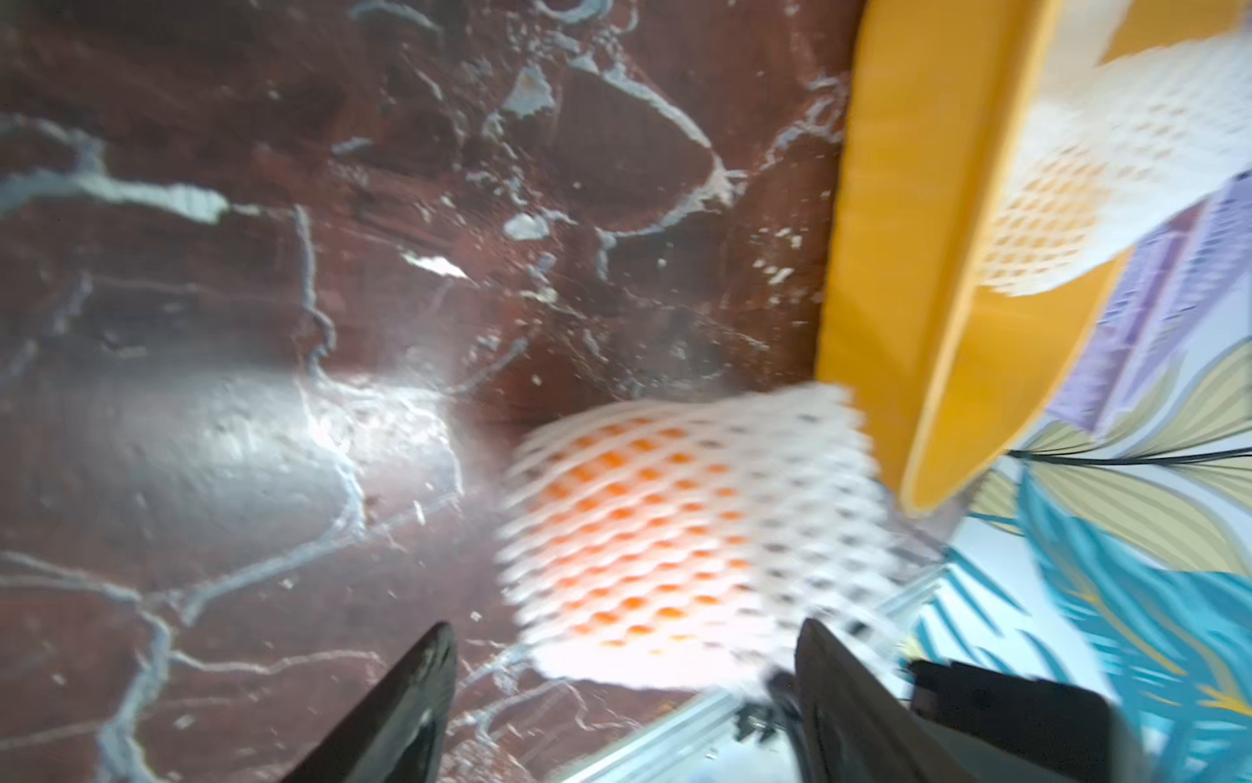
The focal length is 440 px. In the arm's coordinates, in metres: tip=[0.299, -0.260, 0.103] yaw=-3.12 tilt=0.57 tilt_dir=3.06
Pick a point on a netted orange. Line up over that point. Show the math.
Netted orange: pixel (677, 536)
Where the gripper would land: (560, 537)
Offset right in the picture ≈ 0.023 m
Offset up in the picture ≈ 0.005 m
Picture right, in the arm's axes = (cos(yaw), sin(yaw)) = (cos(-3.12), sin(-3.12)) = (-1.000, -0.022)
Picture up, in the arm's axes = (-sin(yaw), cos(yaw)) = (0.022, -1.000)
Move = offset right × picture right + offset up × picture up = 0.023 × (-1.000, -0.022) + 0.005 × (0.022, -1.000) = (-0.023, -0.006) m
Goal = tip + move = (0.299, -0.260) + (-0.023, -0.006) = (0.276, -0.266) m
Length of the move = √((-0.023)² + (-0.006)²) = 0.024 m
Lined up before the move (within 0.02 m)? 0.024 ≥ 0.02, so no
